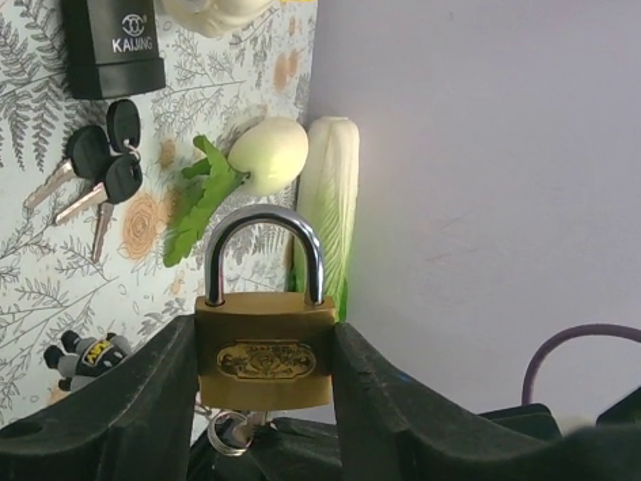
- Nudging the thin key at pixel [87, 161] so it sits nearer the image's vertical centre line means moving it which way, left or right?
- Right
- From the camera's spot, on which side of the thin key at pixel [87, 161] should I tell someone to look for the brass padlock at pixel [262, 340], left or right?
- Right
